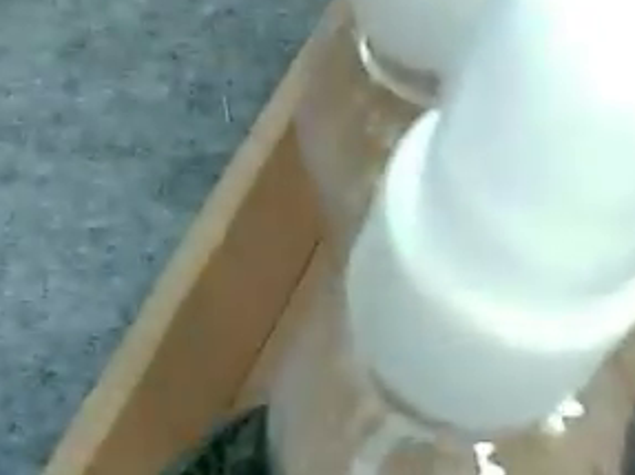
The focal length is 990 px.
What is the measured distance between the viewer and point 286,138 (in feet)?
0.582

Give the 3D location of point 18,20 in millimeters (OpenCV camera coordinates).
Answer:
(-69, -51, 252)

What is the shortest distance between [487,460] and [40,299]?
141 millimetres

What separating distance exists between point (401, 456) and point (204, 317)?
80 millimetres

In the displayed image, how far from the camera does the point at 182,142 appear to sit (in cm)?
22.9

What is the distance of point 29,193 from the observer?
0.746 feet

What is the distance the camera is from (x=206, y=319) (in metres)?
0.170

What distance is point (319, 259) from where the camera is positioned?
206mm

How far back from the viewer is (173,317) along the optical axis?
16.1 centimetres

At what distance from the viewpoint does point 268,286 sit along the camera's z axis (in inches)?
7.47

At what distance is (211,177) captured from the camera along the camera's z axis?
0.224 metres

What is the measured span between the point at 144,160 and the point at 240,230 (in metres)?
0.063

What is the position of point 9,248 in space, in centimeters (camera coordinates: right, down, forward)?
(-6.3, 0.2, 22.1)

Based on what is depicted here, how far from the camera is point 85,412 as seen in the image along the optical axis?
6.12 inches

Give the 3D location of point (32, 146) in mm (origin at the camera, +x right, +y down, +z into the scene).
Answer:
(-62, -20, 233)

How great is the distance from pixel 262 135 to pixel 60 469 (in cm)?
6.3
